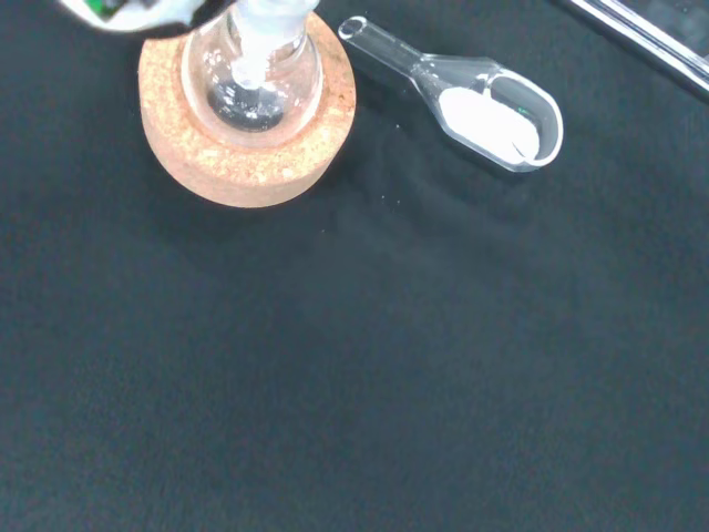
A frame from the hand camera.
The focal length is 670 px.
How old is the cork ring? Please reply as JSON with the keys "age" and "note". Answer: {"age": null, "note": "The age of the cork ring can't be told from a photo."}
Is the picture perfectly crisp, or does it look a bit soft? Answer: It looks a bit soft and grainy, especially across the dark surface.
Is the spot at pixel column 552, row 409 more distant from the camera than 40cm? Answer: no
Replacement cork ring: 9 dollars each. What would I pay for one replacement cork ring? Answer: One replacement cork ring costs 9 dollars.
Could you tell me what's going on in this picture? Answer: A clear glass vessel sits in a cork ring on a dark surface, next to a clear scoop-shaped dish holding white powder, with part of a gripper at the top left and a clear-edged object in the top right corner.
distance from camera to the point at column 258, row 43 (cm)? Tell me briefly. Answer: The depth is 21.3cm.
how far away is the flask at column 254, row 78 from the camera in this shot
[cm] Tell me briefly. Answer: Around 23.0cm.
